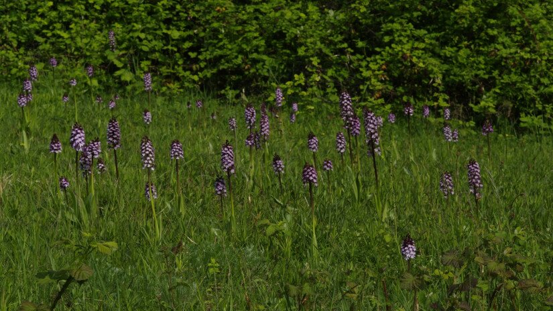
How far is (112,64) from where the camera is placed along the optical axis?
955 cm

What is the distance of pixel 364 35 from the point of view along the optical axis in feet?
30.9

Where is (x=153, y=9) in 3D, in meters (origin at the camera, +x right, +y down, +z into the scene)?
(-1.98, -2.34, 9.80)

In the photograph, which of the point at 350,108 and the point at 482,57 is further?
the point at 482,57

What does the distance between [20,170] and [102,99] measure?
324 cm

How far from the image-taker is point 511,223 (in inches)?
158

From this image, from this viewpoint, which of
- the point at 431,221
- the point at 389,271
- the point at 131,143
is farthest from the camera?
the point at 131,143

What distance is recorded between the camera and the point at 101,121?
6.77 m

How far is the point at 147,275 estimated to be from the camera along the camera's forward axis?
3.01 meters

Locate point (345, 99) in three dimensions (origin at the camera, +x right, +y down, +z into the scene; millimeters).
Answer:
(475, -385, 4207)

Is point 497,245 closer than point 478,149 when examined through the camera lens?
Yes

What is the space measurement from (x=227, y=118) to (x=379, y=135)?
6.73 feet

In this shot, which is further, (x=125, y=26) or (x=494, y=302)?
(x=125, y=26)

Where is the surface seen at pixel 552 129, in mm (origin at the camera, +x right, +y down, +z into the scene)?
(3586, -344, 7945)

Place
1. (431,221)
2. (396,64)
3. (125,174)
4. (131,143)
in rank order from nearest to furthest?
(431,221)
(125,174)
(131,143)
(396,64)

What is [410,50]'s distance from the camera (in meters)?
8.74

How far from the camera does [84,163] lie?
4000 millimetres

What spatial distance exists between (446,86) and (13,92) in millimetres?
5929

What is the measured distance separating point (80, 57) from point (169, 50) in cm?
136

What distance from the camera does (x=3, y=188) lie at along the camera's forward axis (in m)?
4.20

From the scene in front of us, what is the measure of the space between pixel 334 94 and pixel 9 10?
525 cm

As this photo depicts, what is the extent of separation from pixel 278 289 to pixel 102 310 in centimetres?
85

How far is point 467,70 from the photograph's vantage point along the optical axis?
8391 millimetres
